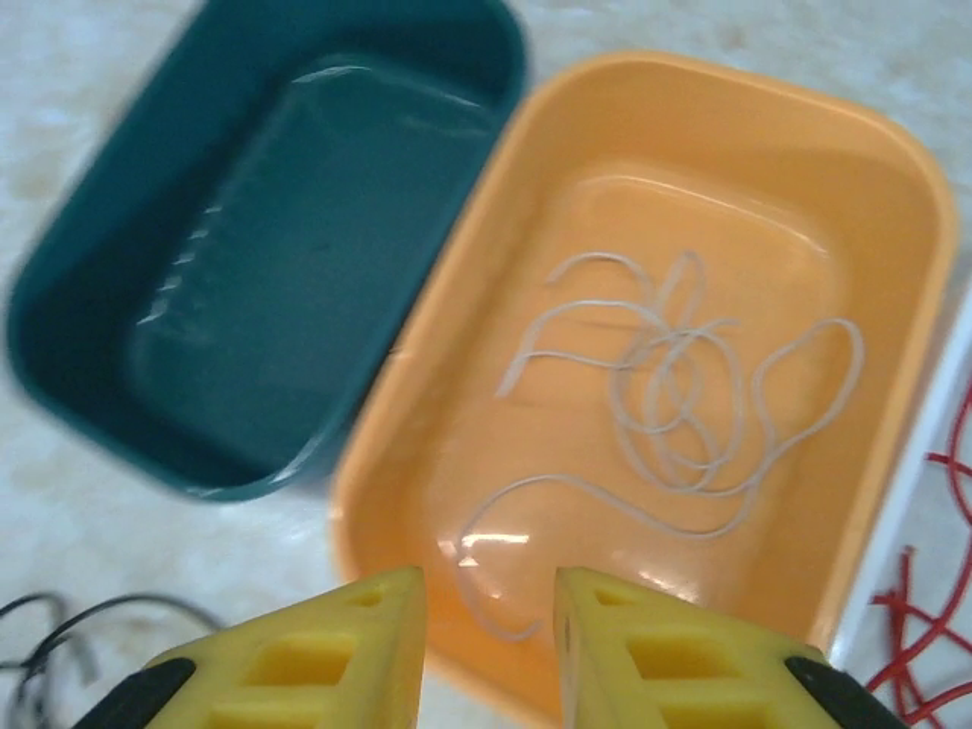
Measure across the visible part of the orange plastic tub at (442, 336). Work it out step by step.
Physical span: about 16.5 cm
Edges: (415, 313), (886, 487)
Span in pixels = sqrt((886 - 415)^2 + (487 - 313)^2) = 502 px
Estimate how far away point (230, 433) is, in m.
0.287
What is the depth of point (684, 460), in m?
0.252
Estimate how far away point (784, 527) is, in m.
0.226
